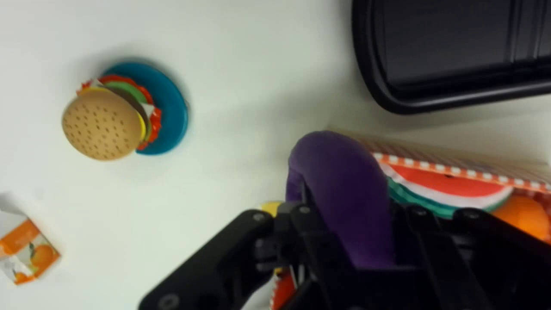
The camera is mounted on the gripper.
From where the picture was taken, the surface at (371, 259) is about 12.1 centimeters away.
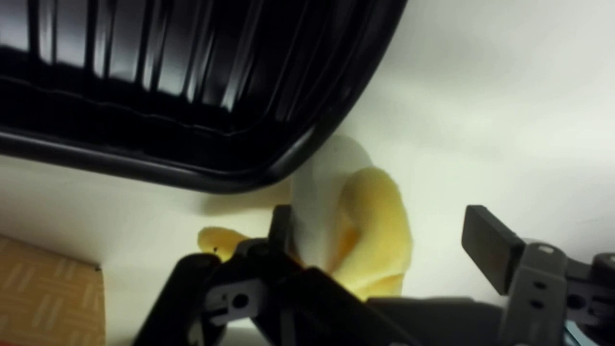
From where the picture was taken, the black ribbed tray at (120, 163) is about 12.9 centimeters away.
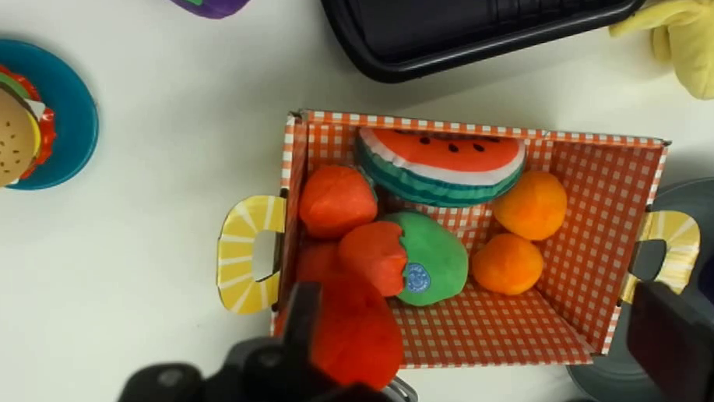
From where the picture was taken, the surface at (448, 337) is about 43.3 centimeters away.
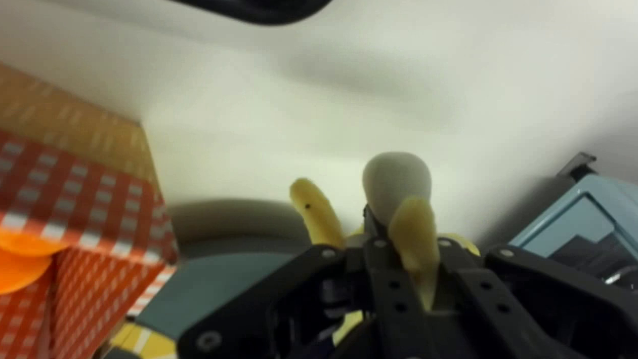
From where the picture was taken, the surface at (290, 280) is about 10.6 centimeters away.
